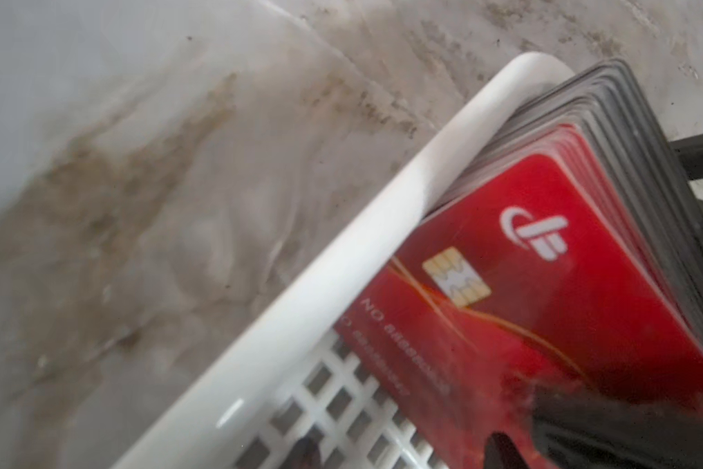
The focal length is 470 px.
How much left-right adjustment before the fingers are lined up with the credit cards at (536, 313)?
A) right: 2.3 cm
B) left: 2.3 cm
A

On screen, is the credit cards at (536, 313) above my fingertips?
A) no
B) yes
B

